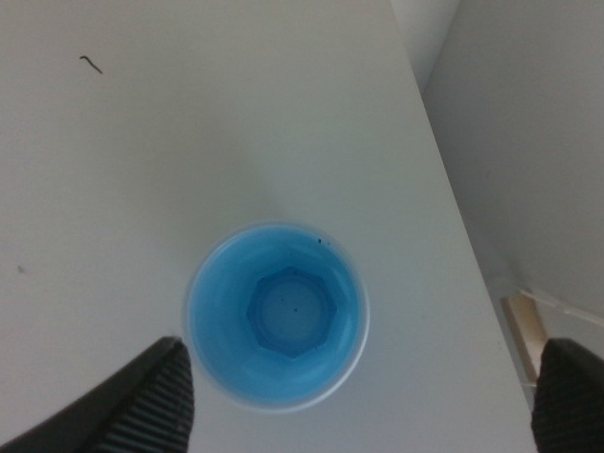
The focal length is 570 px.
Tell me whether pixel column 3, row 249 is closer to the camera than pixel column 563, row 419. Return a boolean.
False

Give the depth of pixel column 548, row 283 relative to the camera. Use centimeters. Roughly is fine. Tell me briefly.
Around 56 cm.

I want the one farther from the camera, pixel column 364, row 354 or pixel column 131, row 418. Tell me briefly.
It's pixel column 364, row 354.

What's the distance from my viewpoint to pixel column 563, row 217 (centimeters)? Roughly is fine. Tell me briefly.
The camera is 49 cm from pixel column 563, row 217.

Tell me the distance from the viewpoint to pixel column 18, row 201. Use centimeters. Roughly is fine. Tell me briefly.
Depth: 33 cm.

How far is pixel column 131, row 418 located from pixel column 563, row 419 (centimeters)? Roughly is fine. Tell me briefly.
roughly 8 cm

